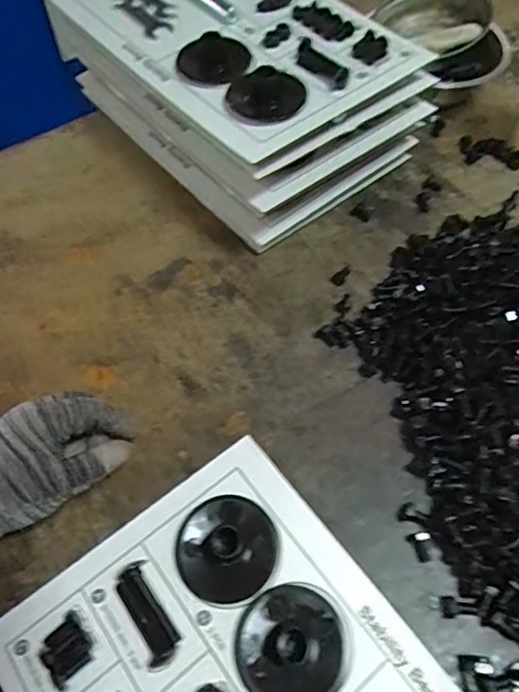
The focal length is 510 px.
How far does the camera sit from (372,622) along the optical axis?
0.341m

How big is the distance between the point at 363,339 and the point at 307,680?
0.861 feet

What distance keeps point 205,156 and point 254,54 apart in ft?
0.339

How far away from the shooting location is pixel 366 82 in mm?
458

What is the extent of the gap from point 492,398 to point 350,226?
0.238m

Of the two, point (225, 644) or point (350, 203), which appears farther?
point (350, 203)

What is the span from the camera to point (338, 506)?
38.6cm

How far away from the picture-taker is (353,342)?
0.457 meters

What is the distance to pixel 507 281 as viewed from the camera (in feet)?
1.384

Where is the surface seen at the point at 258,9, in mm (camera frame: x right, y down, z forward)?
(-1, -337, 509)

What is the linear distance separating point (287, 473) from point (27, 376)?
24.1 cm

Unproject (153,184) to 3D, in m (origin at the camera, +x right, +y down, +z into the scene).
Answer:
(-0.119, -0.182, 0.572)

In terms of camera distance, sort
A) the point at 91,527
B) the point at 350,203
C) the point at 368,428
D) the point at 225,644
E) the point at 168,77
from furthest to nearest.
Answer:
the point at 350,203 → the point at 168,77 → the point at 368,428 → the point at 91,527 → the point at 225,644

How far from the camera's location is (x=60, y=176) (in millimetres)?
567

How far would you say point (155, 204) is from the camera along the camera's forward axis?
0.554 metres

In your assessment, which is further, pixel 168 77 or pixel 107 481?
pixel 168 77

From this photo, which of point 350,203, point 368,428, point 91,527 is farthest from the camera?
point 350,203

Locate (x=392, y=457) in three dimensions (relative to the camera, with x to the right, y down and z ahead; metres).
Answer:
(0.106, 0.089, 0.405)

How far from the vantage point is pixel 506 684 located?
1.055ft

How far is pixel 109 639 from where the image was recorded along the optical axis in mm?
338

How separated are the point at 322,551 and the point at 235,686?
101mm

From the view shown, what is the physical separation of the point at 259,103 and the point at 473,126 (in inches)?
12.52
